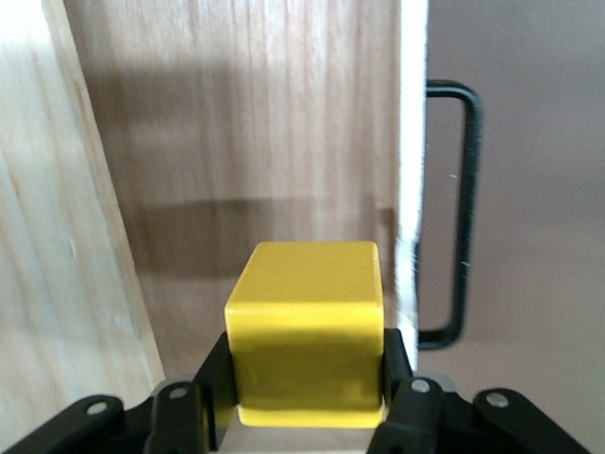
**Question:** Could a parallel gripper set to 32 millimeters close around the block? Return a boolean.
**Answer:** false

